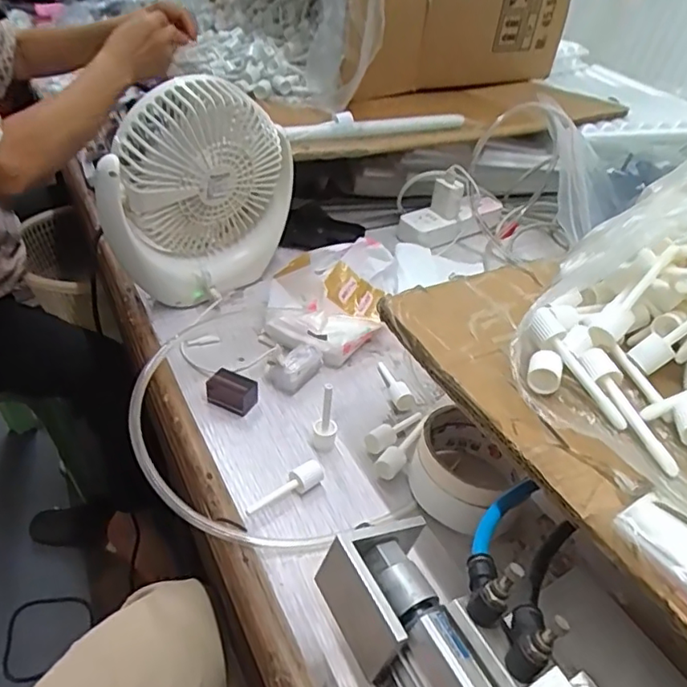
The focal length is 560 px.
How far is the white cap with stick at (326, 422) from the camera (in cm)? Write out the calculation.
Opposite edges: (331, 384), (321, 452)
Physical span ≈ 5.4 cm
Span in pixels = sqrt((331 - 321)^2 + (452 - 384)^2) = 69 px
Depth = focal length * physical span / span in pixels = 560 * 5.4 / 69 = 43.8 cm
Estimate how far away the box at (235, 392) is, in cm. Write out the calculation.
Opposite edges: (206, 380), (256, 403)
Physical span ≈ 4.8 cm
Span in pixels = sqrt((256 - 206)^2 + (403 - 380)^2) = 55 px
Depth = focal length * physical span / span in pixels = 560 * 4.8 / 55 = 48.9 cm
